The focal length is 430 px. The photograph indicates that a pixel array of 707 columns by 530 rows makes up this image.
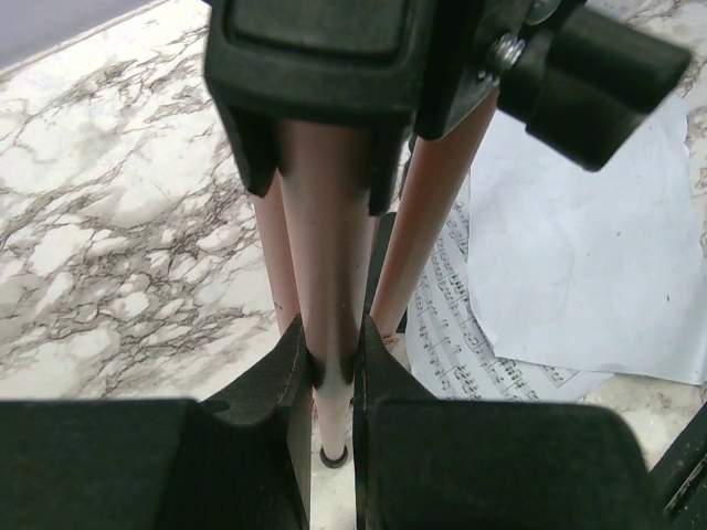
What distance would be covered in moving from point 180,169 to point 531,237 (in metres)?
0.341

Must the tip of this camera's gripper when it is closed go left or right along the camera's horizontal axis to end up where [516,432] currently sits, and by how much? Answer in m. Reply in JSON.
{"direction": "right", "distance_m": 0.018}

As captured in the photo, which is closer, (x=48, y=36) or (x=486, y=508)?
(x=486, y=508)

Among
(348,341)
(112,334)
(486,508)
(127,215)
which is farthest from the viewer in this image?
(127,215)

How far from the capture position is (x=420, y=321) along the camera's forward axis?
0.318m

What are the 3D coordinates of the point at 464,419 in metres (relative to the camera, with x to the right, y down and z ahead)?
(0.008, 0.011, 0.032)

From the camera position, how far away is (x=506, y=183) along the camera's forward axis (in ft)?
1.343

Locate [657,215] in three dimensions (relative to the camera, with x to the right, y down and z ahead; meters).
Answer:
(0.278, -0.051, 0.396)

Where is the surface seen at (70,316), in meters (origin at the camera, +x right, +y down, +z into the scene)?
(-0.241, 0.039, 0.360)

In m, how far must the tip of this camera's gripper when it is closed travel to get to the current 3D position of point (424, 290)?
0.189

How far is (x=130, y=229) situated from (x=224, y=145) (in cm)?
12.4

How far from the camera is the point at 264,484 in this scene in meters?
0.055

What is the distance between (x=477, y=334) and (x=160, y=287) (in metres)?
0.270

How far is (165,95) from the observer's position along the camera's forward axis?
470 millimetres

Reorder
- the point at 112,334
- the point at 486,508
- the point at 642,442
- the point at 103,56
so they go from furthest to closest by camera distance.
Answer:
the point at 103,56
the point at 112,334
the point at 642,442
the point at 486,508

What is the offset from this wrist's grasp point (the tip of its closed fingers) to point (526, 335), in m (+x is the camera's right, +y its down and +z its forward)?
(0.144, 0.034, 0.200)

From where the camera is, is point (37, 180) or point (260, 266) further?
point (37, 180)

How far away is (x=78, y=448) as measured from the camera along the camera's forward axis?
0.101 feet

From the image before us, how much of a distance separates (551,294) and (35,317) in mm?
435

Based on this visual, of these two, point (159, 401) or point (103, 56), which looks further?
point (103, 56)

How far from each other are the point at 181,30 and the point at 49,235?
0.296 m

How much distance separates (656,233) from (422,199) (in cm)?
38.1

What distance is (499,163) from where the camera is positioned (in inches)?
16.51

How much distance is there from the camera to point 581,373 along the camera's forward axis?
340mm

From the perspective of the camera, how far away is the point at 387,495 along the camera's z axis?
0.029 meters

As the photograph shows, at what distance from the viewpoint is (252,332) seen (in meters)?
0.355

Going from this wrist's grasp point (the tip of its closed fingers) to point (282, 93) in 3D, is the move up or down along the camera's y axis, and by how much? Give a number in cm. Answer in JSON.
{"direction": "up", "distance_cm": 3.6}
